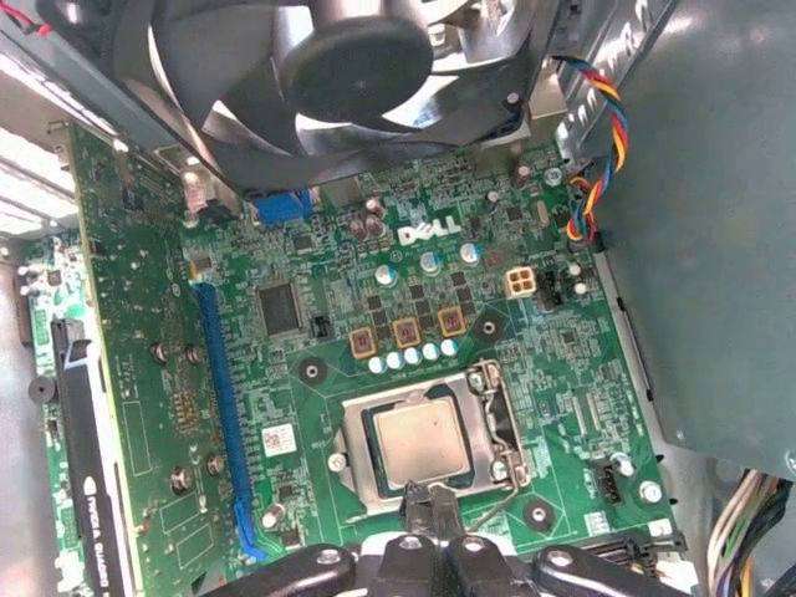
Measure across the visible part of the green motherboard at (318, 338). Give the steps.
Physical span ≈ 24.7 cm
Edge pixels: (40, 370), (610, 305)
Span in the image = √((610 − 40)² + (370 − 305)²) = 574 px
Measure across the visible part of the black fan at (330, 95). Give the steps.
Physical span ≈ 10.2 cm
Edge pixels: (133, 95), (527, 95)
Span in the image = 527 − 133 = 394 px
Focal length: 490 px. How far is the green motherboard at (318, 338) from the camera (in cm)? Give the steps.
Depth = focal length × physical span / span in the image = 490 × 24.7 / 574 = 21.1 cm
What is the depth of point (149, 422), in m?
0.149
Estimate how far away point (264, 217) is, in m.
0.209
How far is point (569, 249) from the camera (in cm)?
20.6
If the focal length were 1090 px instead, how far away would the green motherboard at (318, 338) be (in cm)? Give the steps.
Depth = focal length × physical span / span in the image = 1090 × 24.7 / 574 = 46.9 cm
